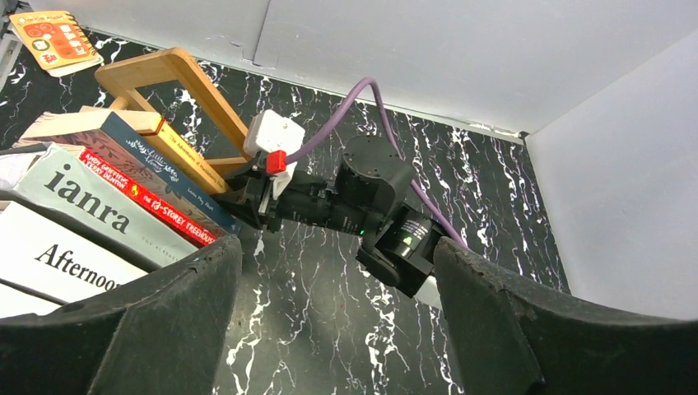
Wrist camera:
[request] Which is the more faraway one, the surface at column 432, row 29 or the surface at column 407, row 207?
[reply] the surface at column 432, row 29
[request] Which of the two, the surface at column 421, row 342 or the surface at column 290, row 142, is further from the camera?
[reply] the surface at column 421, row 342
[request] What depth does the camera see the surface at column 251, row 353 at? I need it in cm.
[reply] ~49.7cm
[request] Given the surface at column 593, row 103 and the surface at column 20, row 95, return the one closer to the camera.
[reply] the surface at column 20, row 95
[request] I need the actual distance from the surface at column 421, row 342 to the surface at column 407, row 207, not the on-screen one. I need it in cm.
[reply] ~32.8cm
